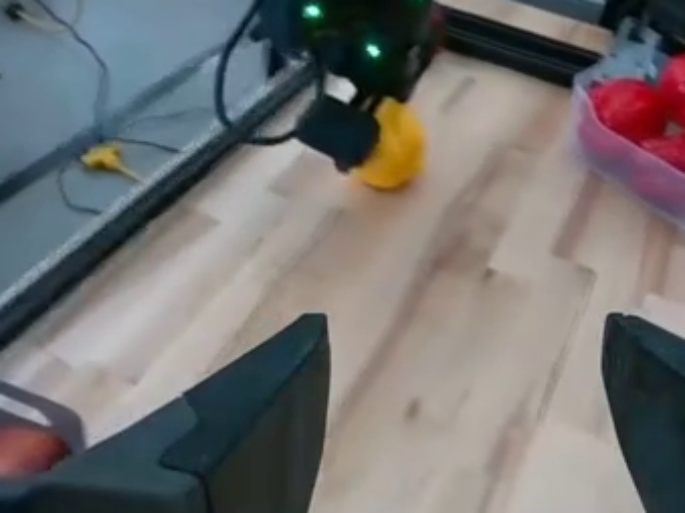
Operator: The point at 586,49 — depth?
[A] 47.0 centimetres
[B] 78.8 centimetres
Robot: B
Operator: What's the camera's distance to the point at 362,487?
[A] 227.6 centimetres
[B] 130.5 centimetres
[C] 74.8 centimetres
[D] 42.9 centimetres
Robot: D
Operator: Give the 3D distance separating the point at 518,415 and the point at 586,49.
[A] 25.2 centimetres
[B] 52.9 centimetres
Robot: B
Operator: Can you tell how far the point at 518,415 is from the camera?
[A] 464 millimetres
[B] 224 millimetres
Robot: A
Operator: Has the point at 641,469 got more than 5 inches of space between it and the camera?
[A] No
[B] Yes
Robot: A
